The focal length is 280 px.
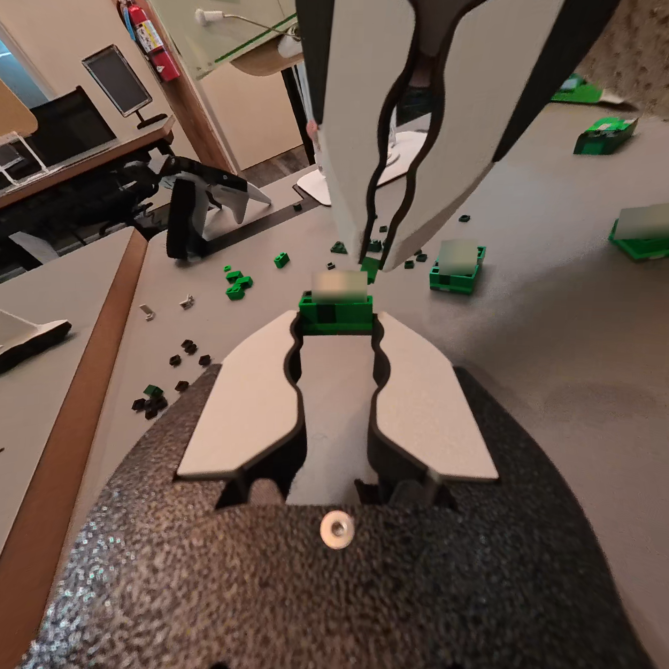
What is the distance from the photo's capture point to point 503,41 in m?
0.083

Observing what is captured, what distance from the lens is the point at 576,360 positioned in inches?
6.30

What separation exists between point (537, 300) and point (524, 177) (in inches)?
7.62

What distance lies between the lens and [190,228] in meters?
0.363

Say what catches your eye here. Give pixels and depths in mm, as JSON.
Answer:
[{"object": "table", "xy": [543, 362], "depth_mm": 165}, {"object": "green lego block", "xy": [336, 316], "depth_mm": 123}]

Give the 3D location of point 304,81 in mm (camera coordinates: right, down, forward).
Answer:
(-37, -311, 345)

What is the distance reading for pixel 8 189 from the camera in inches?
50.67

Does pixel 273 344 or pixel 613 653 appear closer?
pixel 613 653

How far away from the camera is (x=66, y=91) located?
246.5 centimetres

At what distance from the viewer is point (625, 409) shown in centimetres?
13.8

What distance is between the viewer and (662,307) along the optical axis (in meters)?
0.167

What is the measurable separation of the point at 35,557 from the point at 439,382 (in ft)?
0.778

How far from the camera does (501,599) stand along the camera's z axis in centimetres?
4.2

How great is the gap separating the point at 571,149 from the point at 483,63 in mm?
340

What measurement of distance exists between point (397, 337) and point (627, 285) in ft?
0.609

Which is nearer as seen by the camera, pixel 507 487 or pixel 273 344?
pixel 507 487

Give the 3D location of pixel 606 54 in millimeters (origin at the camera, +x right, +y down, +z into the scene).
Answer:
(147, -151, 152)

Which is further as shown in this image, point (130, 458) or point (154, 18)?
point (154, 18)
